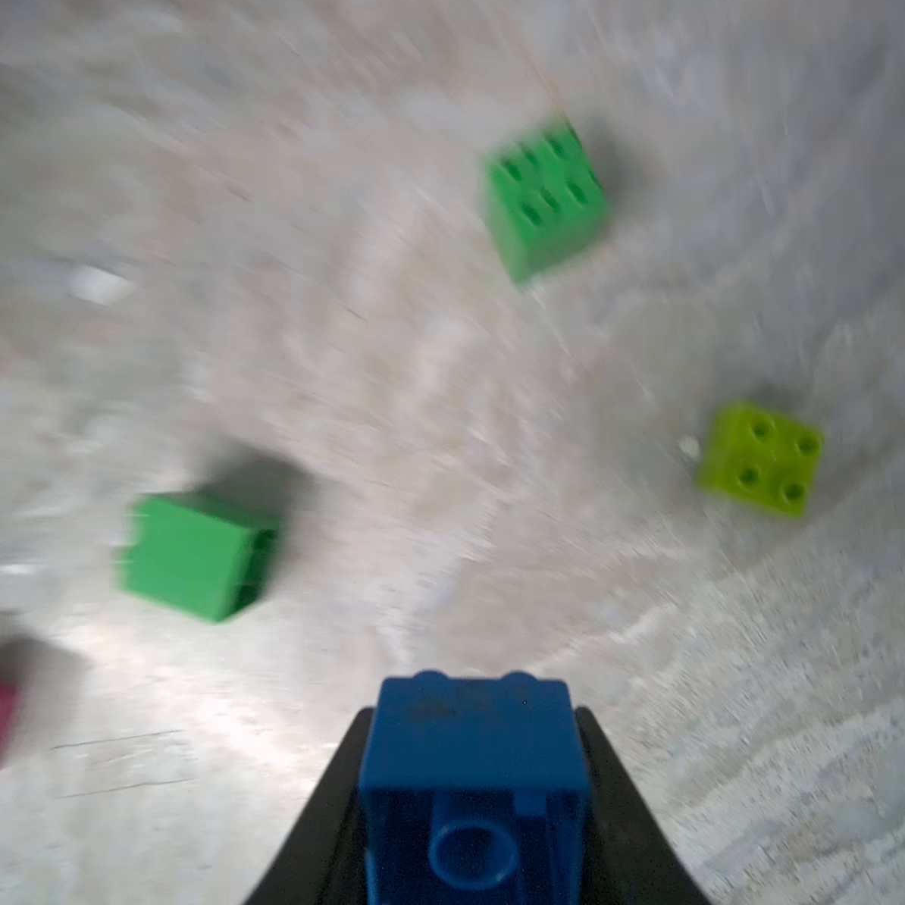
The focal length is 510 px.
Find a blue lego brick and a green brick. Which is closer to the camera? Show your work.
Blue lego brick: at (451, 761), depth ≈ 6.8 cm
Green brick: at (764, 452), depth ≈ 18.1 cm
Compare the depths: 6.8 < 18.1
Closer: blue lego brick
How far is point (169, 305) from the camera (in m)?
0.210
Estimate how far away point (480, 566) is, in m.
0.202
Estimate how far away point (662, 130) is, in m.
0.209
